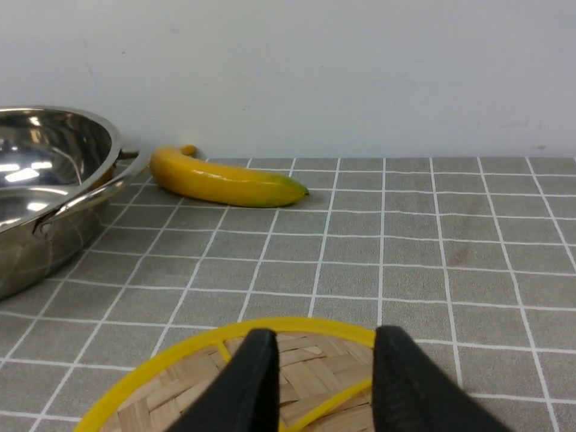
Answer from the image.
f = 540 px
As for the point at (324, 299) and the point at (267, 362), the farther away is the point at (324, 299).
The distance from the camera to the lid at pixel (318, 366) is 30.7cm.
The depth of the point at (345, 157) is 56.9cm.
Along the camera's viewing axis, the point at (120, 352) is 34.6cm out.
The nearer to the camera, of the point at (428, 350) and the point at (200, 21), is the point at (428, 350).
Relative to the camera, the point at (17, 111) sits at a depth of 52.7cm.
